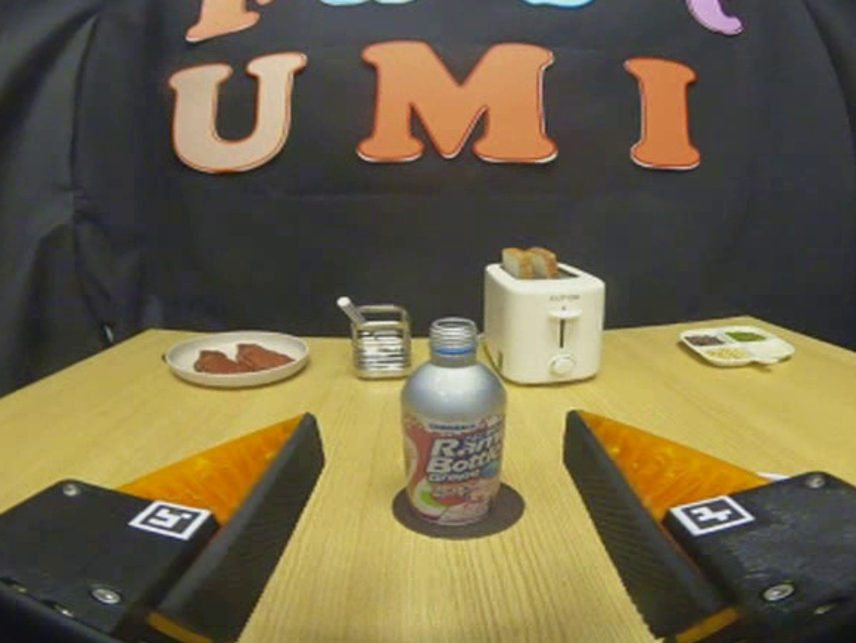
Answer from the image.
(1) Moving the dark round coaster near (506, 511) toward the bottle: up or down, as seen in the picture?
Solution: Up.
(2) Is the bottle narrow enough to fit between gripper fingers that open to 0.096 metres? Yes or no?
Solution: Yes.
